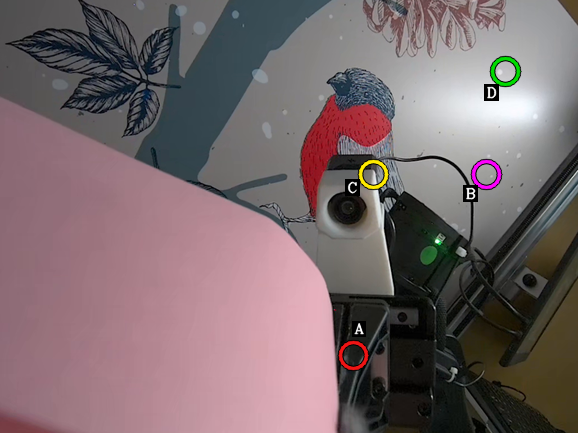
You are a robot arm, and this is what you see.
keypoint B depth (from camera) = 24.8 in
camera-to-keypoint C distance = 8.1 in
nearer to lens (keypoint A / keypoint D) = Keypoint A
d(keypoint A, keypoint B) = 21.8 in
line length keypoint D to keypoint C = 21.1 in
